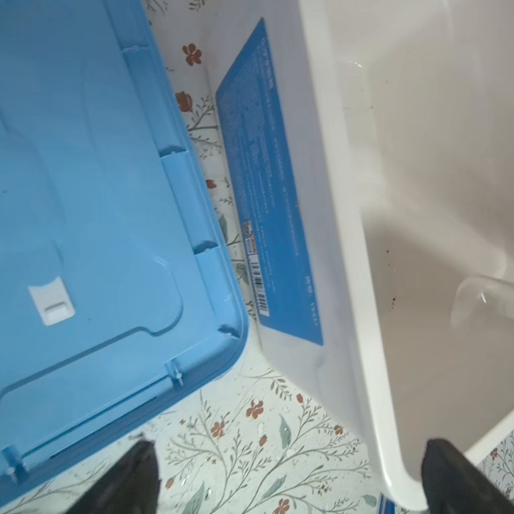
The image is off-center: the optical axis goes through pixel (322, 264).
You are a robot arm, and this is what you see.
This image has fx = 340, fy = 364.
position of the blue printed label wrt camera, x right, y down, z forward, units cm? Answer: (-3.1, -10.1, 22.5)
